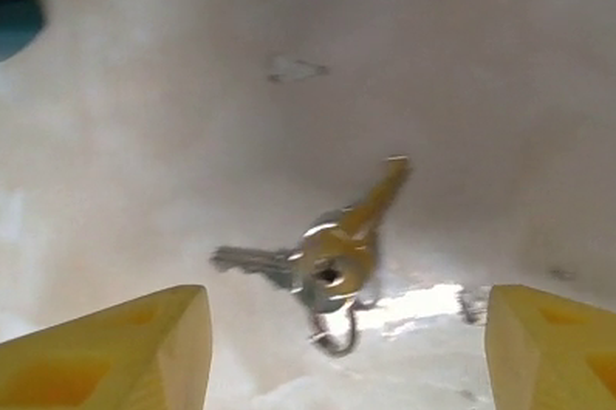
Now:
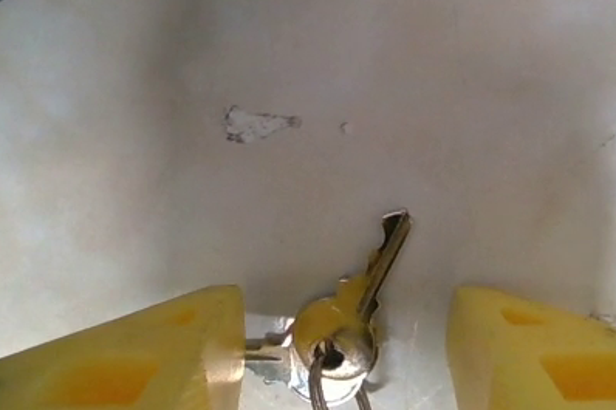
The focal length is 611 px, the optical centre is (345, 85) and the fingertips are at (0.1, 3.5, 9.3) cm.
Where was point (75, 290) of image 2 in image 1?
[138, 188]
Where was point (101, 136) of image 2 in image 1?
[172, 65]
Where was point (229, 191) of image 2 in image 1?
[266, 121]
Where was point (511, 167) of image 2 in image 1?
[499, 129]
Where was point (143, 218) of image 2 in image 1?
[196, 136]
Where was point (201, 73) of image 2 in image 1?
[254, 23]
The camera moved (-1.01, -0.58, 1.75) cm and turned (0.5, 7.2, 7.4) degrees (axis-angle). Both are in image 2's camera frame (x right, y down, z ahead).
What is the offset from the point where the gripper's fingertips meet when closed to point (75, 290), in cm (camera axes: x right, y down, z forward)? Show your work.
Match in image 1: (138, 188)
Lens distortion: small
Corrected for the turn = (138, 188) rotated by (-0.5, -7.2, -7.4) degrees = (64, 231)
Disparity in y = 231 - 290 = -59 px
Pixels from centre = 231 - 85 = 146 px
Depth = (focal length * move down - pixels from centre * move ahead) / disparity = (611 * (-0.58) - 146 * 1.75) / (-59) = (-354.38 - 255.5) / (-59) = -609.88 / (-59) = 10.3 cm
Right of the camera = (x - centre x) * depth / focal length = (75 - 345) * 10.3 / 611 = -4.6 cm
Down from the camera = (y - centre y) * depth / focal length = (290 - 85) * 10.3 / 611 = 3.5 cm
From the fingertips = (right, down, depth) - fingertips = (-4.6, 3.5, 10.3) - (0.1, 3.5, 9.3) = (-4.7, 0.0, 1.0) cm
Would closing now pinch that exact spot? maybe
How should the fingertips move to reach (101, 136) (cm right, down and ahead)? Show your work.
Match in image 1: (172, 65)
Lens distortion: small
Corrected for the turn = (172, 65) rotated by (-0.5, -7.2, -7.4) degrees = (85, 98)
Disparity in y = 98 - 136 = -38 px
Pixels from centre = 98 - 85 = 13 px
Depth = (focal length * move down - pixels from centre * move ahead) / disparity = (611 * (-0.58) - 13 * 1.75) / (-38) = (-354.38 - 22.75) / (-38) = -377.13 / (-38) = 9.9 cm
Right of the camera = (x - centre x) * depth / focal length = (101 - 345) * 9.9 / 611 = -4.0 cm
Down from the camera = (y - centre y) * depth / focal length = (136 - 85) * 9.9 / 611 = 0.8 cm
From the fingertips = (right, down, depth) - fingertips = (-4.0, 0.8, 9.9) - (0.1, 3.5, 9.3) = (-4.1, -2.7, 0.6) cm
Would closing now pinch that exact spot? no
